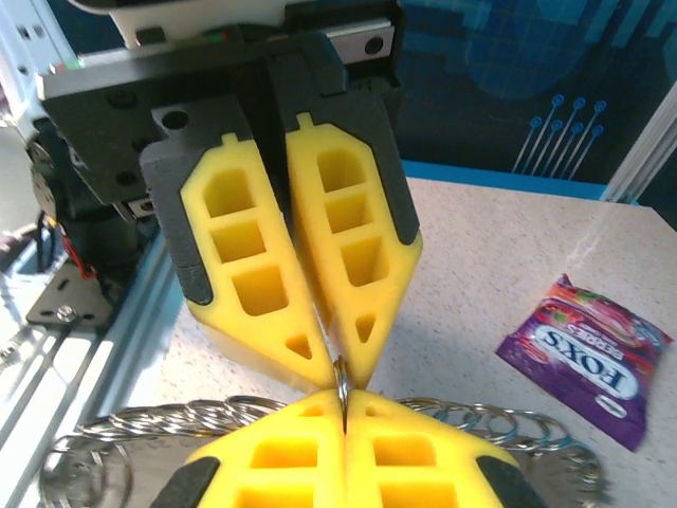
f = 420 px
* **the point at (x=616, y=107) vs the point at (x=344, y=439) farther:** point at (x=616, y=107)
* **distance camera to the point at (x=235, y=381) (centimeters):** 35.0
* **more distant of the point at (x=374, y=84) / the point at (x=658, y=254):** point at (x=658, y=254)
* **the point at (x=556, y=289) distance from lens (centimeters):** 46.7
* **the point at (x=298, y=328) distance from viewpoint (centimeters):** 9.1
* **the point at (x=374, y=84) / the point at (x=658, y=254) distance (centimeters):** 65.0
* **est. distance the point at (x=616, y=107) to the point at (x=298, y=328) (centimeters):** 77.7
